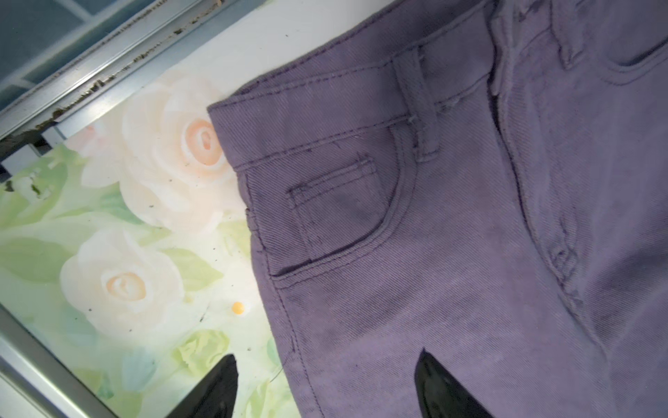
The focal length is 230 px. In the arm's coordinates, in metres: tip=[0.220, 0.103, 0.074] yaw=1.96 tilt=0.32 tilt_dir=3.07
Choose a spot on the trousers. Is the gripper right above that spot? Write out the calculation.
Trousers: pixel (448, 157)
Spot straight below the gripper: (314, 282)
Offset right in the picture: about 0.089 m
Offset up in the picture: about 0.076 m
Picture right, in the arm's axes = (cos(yaw), sin(yaw)) = (cos(1.96), sin(1.96)) = (-0.379, 0.925)
Picture up, in the arm's axes = (-sin(yaw), cos(yaw)) = (-0.925, -0.379)
Move = offset right * picture right + offset up * picture up = 0.089 * (-0.379, 0.925) + 0.076 * (-0.925, -0.379) = (-0.104, 0.054) m
Target = tip + move = (0.220, 0.103) + (-0.104, 0.054) = (0.116, 0.157) m
Length of the move = sqrt((-0.104)^2 + 0.054^2) = 0.117 m
Lined up (within 0.02 m)? 0.117 >= 0.02, so no
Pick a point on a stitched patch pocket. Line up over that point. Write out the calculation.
Stitched patch pocket: pixel (339, 208)
Spot straight below the gripper: (314, 282)
Offset right in the picture: about 0.018 m
Offset up in the picture: about 0.046 m
Picture right, in the arm's axes = (cos(yaw), sin(yaw)) = (cos(1.96), sin(1.96)) = (-0.379, 0.925)
Picture up, in the arm's axes = (-sin(yaw), cos(yaw)) = (-0.925, -0.379)
Move = offset right * picture right + offset up * picture up = 0.018 * (-0.379, 0.925) + 0.046 * (-0.925, -0.379) = (-0.049, -0.001) m
Target = tip + move = (0.220, 0.103) + (-0.049, -0.001) = (0.171, 0.102) m
Length of the move = sqrt((-0.049)^2 + (-0.001)^2) = 0.049 m
Already lined up (within 0.02 m)? 0.049 >= 0.02, so no
